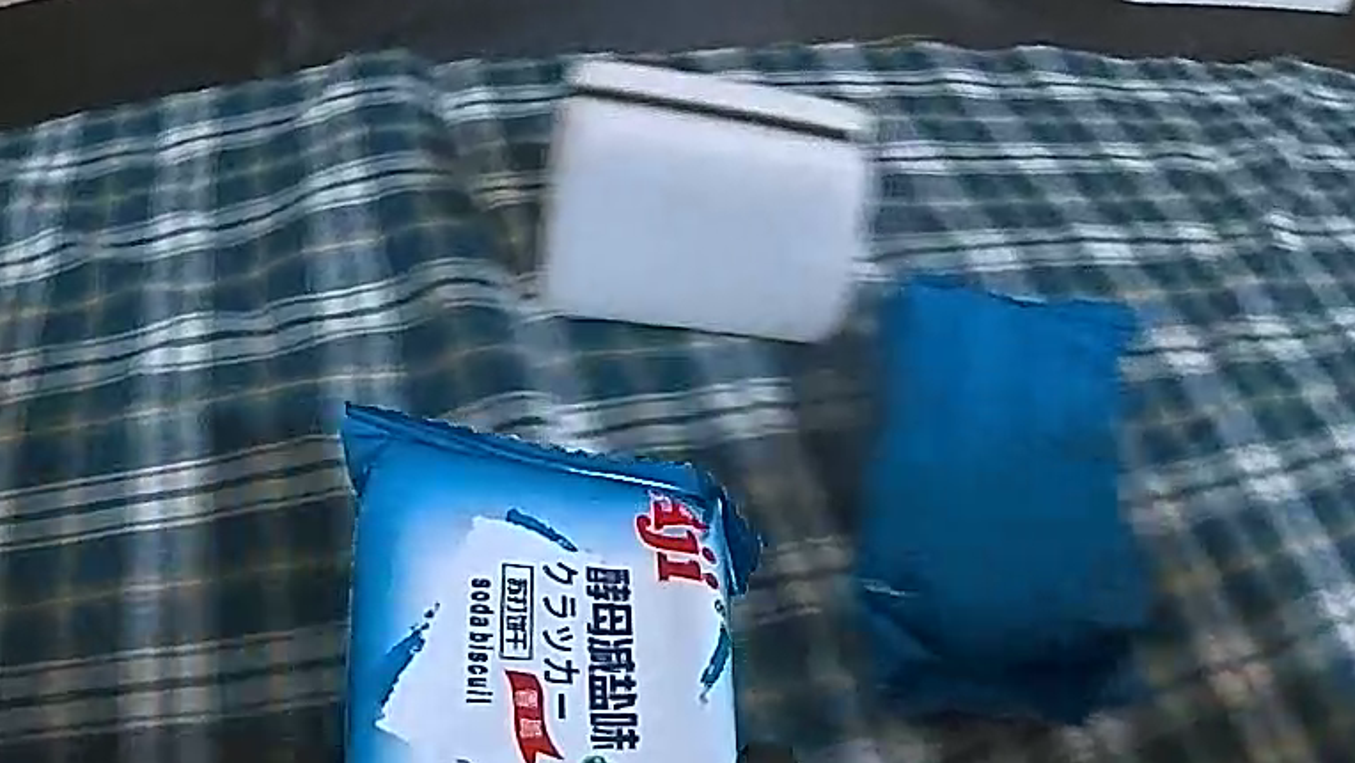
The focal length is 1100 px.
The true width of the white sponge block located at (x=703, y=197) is 6.1 centimeters.
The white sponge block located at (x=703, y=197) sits 19.9 centimeters from the camera.
